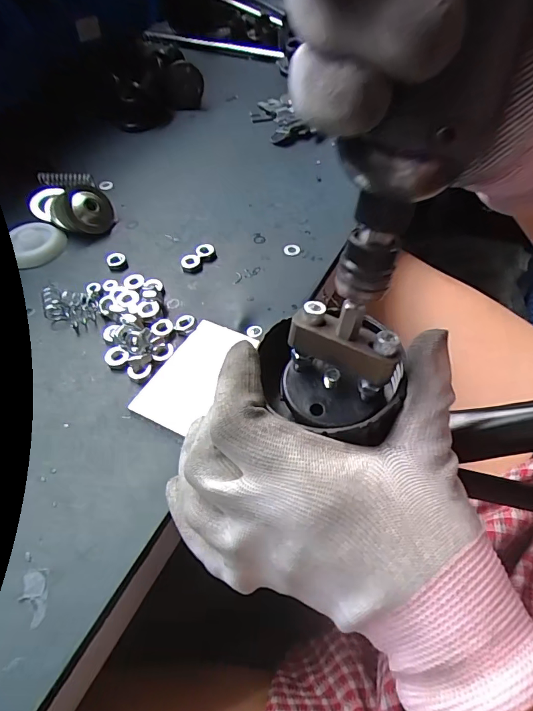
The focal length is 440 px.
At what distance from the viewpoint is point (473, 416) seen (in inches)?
7.93

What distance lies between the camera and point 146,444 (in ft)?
0.763

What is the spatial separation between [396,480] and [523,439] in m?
0.070

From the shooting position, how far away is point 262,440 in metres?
0.157

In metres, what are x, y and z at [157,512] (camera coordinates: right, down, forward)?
(-0.053, 0.076, 0.212)

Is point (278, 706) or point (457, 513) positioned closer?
point (457, 513)

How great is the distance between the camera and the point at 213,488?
16.3cm

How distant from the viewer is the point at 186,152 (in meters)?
0.431

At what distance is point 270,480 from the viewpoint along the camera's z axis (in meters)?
0.156

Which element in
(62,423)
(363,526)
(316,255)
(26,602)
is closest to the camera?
(363,526)

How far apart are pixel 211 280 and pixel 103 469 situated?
0.148 metres

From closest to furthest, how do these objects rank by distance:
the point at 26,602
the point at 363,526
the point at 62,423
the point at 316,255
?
1. the point at 363,526
2. the point at 26,602
3. the point at 62,423
4. the point at 316,255

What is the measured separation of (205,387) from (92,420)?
65mm

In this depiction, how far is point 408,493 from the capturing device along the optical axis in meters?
0.158

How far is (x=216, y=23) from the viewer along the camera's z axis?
2.645ft

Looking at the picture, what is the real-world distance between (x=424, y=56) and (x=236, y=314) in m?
0.209

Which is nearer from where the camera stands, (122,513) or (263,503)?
(263,503)

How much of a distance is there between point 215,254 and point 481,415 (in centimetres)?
21.3

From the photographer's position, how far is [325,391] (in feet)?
0.622

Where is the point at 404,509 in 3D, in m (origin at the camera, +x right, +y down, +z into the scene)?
(0.048, 0.054, 0.154)

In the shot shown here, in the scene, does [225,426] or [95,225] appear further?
[95,225]

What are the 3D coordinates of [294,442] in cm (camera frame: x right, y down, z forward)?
(1.0, 3.1, 15.8)

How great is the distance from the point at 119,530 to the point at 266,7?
928 mm
